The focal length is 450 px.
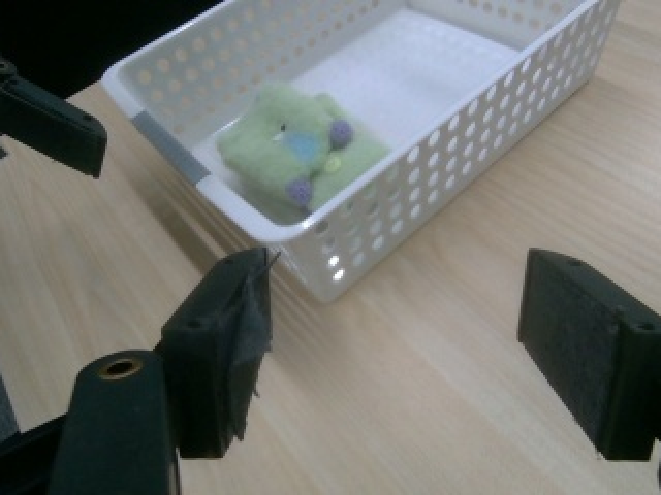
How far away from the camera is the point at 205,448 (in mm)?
70

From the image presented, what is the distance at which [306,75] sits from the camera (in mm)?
393

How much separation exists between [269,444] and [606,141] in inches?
10.96

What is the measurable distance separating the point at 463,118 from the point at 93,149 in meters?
0.168

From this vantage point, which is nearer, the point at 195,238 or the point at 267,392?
the point at 267,392

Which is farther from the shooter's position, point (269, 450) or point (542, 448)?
point (269, 450)

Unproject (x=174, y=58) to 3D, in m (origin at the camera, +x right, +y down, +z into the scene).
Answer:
(-0.111, -0.135, 0.325)

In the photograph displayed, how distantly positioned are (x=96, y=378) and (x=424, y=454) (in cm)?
18.2

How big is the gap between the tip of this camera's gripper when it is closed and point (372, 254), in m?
0.146

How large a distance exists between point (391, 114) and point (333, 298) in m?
0.162

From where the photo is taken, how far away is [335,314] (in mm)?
260

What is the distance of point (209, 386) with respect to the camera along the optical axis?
0.068 meters

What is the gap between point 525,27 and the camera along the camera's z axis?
34.4 cm

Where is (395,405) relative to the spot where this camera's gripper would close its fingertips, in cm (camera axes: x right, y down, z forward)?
(1.8, 7.3, 11.3)

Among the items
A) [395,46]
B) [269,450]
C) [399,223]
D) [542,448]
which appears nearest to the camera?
[542,448]

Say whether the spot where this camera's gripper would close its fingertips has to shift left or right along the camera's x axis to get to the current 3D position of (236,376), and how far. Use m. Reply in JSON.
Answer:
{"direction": "left", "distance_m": 0.030}

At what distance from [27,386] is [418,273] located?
0.799 ft

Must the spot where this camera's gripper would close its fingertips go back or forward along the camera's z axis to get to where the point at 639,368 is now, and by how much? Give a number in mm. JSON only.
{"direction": "back", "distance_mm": 47}

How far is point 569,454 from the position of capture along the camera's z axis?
19.5cm

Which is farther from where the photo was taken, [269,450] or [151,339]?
[151,339]

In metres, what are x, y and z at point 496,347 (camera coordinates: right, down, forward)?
(0.087, 0.052, 0.229)

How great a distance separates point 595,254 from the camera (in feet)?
0.803

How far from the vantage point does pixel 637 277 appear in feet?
0.762

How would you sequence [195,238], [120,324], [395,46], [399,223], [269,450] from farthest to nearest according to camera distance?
[395,46]
[195,238]
[120,324]
[399,223]
[269,450]

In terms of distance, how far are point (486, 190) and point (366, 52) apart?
0.613ft

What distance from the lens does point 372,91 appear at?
36.3 cm

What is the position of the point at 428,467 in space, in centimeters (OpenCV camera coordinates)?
(4.6, 10.2, 20.6)
